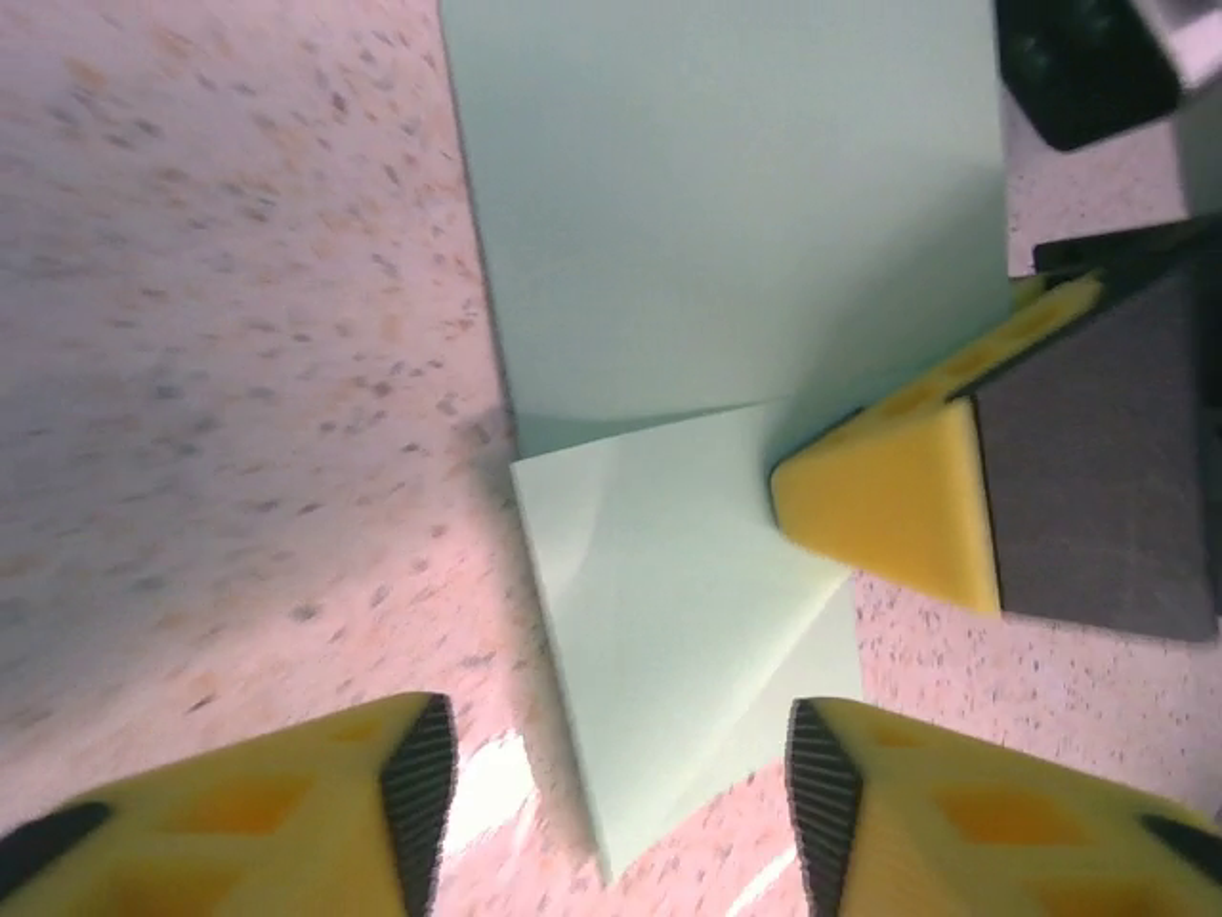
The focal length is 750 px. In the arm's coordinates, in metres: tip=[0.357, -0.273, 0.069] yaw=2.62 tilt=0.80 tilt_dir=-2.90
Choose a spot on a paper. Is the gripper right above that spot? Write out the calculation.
Paper: pixel (694, 621)
Going straight down, the gripper lands at: (441, 650)
Offset right in the picture ≈ 0.057 m
Offset up in the picture ≈ -0.001 m
Picture right, in the arm's axes = (cos(yaw), sin(yaw)) = (cos(2.62), sin(2.62)) = (-0.867, 0.498)
Picture up, in the arm's axes = (-sin(yaw), cos(yaw)) = (-0.498, -0.867)
Move = offset right × picture right + offset up × picture up = 0.057 × (-0.867, 0.498) + (-0.001) × (-0.498, -0.867) = (-0.049, 0.029) m
Target = tip + move = (0.357, -0.273) + (-0.049, 0.029) = (0.308, -0.244) m
Length of the move = √((-0.049)² + 0.029²) = 0.057 m
Lined up (within 0.02 m)? 0.057 ≥ 0.02, so no
